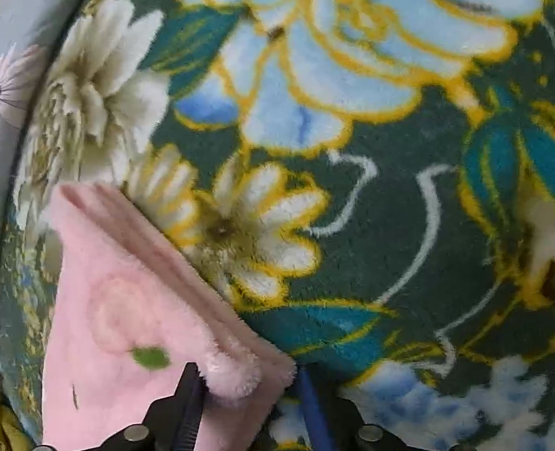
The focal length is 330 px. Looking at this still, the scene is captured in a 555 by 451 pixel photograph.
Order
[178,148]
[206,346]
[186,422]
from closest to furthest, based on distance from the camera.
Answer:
[186,422] → [206,346] → [178,148]

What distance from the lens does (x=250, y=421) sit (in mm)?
108

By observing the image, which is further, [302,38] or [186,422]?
[302,38]

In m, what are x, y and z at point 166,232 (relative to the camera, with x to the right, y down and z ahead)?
(-0.052, 0.002, 0.146)

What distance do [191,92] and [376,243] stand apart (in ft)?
0.35

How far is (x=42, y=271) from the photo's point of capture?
0.23 metres

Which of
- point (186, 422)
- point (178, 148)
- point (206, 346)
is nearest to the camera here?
point (186, 422)

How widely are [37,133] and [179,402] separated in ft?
1.00

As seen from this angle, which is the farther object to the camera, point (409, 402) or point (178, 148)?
point (178, 148)

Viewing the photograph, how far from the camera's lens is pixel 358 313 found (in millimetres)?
100

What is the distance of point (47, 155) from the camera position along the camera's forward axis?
0.23 m

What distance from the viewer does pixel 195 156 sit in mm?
138

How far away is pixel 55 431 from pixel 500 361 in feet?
0.96

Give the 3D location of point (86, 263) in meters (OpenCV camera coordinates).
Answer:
(-0.091, 0.015, 0.136)

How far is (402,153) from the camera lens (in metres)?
0.10

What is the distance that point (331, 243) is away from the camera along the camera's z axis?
4.15 inches

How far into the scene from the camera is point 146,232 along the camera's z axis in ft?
0.47

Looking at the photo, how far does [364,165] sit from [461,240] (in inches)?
1.49

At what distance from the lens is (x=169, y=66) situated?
0.15 m

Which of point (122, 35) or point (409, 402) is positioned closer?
point (409, 402)

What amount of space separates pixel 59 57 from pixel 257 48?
0.25 m

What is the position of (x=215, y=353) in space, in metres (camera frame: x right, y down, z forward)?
(-0.021, 0.043, 0.102)

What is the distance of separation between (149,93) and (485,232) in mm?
168
